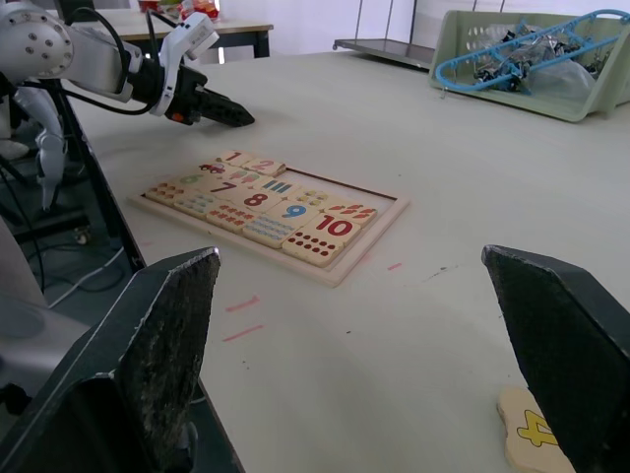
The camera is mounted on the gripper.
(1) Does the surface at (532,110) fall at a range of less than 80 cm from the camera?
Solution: Yes
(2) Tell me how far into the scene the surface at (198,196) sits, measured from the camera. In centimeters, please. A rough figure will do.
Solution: 32 cm
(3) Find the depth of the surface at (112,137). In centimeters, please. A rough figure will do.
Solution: 45 cm
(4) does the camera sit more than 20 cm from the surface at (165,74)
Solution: Yes
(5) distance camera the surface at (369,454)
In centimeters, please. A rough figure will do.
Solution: 15 cm
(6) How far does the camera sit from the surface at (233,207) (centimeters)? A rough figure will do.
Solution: 30 cm
